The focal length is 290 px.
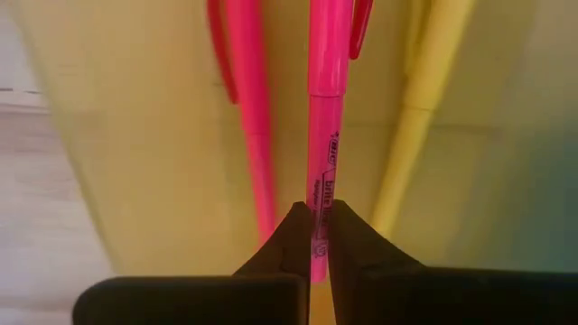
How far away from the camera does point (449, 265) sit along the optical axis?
148 millimetres

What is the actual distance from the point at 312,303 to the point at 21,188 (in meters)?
0.17

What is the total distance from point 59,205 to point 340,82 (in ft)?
0.51

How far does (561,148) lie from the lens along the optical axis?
11.6cm

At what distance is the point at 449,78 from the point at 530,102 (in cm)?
3.2

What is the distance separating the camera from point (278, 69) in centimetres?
10.9

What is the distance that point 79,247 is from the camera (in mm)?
165

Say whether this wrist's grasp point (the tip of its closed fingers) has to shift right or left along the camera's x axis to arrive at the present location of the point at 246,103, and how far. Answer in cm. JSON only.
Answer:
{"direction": "left", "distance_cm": 2.6}

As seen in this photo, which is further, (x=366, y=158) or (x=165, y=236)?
(x=165, y=236)

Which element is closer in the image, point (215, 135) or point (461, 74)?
point (461, 74)

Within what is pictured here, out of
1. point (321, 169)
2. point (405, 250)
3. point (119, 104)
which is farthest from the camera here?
point (405, 250)

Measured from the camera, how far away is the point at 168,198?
0.470 ft

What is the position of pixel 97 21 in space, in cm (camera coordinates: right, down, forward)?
(-6.9, -5.3, 10.7)

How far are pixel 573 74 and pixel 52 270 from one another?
270mm

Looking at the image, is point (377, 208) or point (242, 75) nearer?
point (242, 75)

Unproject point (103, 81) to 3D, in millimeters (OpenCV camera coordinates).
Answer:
(-74, -34, 117)

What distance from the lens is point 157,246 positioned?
15.9 cm

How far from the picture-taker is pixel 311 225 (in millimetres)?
86

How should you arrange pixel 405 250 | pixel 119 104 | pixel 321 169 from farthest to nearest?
pixel 405 250 → pixel 119 104 → pixel 321 169

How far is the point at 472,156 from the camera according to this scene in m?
0.12

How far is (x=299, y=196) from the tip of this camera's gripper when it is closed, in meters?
0.03

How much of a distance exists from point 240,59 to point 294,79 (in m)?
0.02

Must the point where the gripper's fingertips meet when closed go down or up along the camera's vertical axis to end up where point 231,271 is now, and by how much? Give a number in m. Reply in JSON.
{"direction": "down", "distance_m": 0.042}

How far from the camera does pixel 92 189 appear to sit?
14.4 centimetres

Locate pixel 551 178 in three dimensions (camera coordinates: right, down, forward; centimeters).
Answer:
(11.2, 0.6, 12.2)

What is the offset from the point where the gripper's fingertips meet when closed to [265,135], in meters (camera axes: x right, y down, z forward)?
(-0.019, -0.030, 0.007)

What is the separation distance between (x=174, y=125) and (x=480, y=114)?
12.2cm
